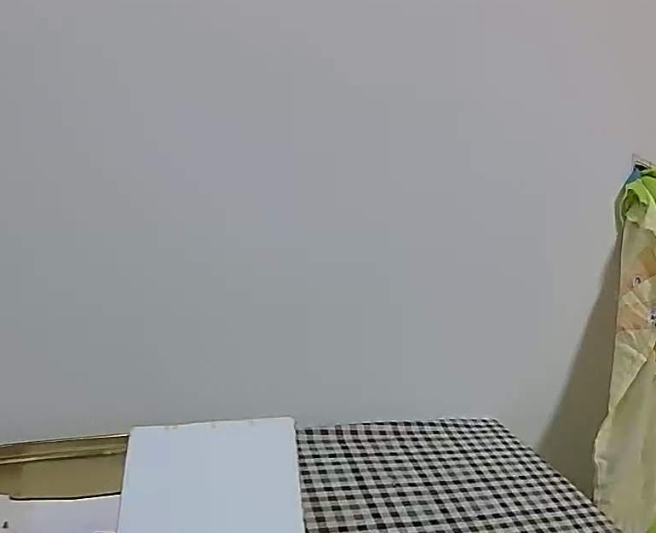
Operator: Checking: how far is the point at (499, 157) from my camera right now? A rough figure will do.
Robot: about 0.50 meters
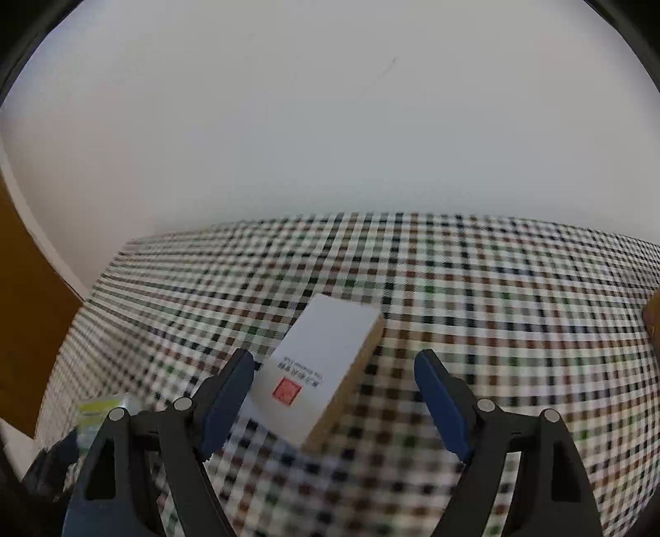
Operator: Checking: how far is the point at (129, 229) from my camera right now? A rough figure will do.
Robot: about 0.37 meters
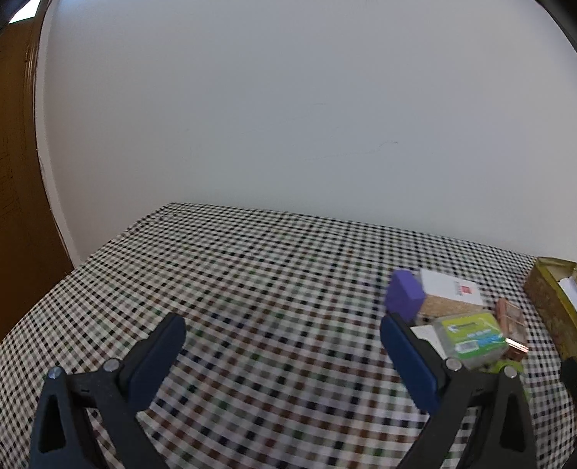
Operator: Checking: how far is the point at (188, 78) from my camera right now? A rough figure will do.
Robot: about 0.36 meters
